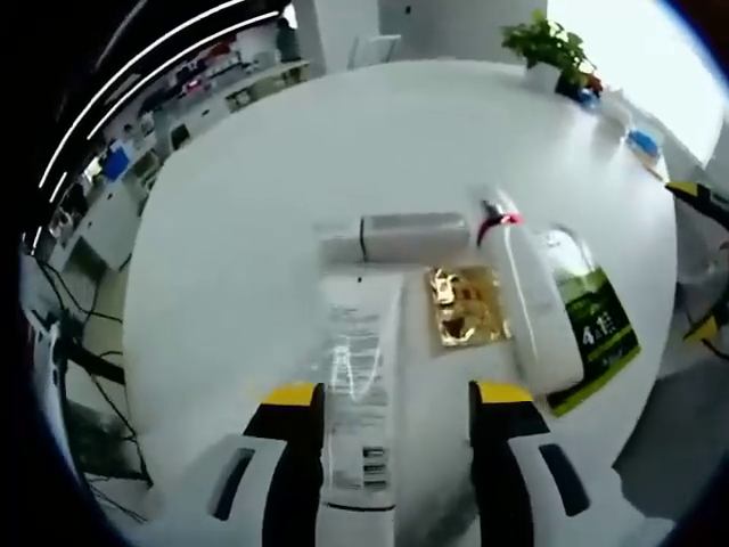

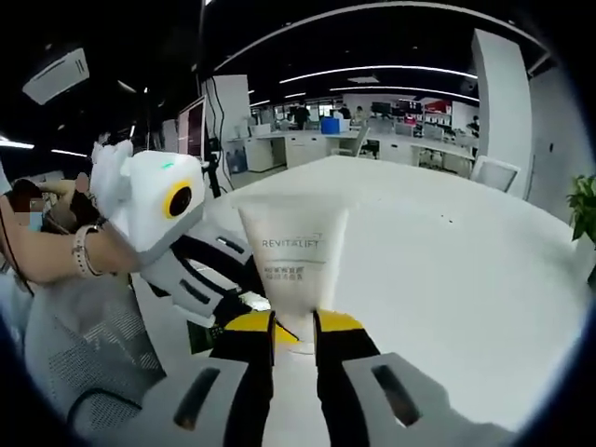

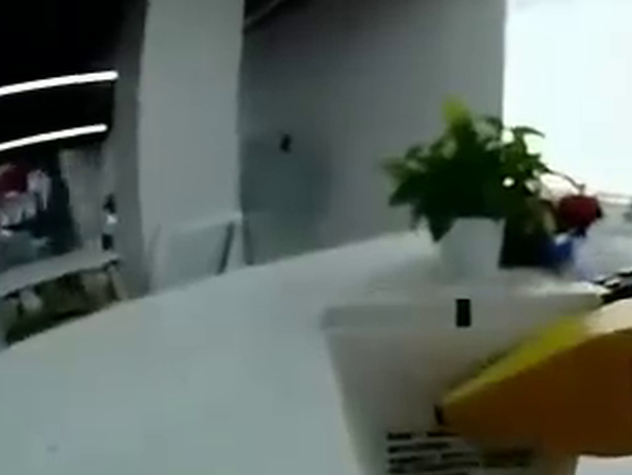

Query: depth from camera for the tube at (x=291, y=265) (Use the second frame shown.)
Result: About 4.1 in.
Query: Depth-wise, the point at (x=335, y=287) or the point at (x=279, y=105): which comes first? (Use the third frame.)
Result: The point at (x=335, y=287).
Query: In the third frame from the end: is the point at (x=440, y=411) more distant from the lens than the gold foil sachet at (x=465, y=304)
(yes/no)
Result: No.
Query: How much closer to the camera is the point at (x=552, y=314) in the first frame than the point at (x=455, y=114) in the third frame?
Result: 32.5 in.
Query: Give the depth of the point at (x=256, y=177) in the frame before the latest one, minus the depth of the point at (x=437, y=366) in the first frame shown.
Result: 131.1 in.
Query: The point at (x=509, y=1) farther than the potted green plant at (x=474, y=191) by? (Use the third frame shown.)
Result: About 49.4 in.
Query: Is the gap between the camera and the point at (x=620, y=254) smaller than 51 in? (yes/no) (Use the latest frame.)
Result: Yes.
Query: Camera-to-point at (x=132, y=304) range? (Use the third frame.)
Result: About 37.7 in.
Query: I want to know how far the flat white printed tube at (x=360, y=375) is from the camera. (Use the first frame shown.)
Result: About 5.1 in.
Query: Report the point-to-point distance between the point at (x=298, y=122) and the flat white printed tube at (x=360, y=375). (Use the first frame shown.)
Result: About 18.5 in.
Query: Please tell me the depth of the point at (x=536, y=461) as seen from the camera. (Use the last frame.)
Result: About 2.8 in.
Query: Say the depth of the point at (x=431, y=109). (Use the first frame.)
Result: About 14.2 in.
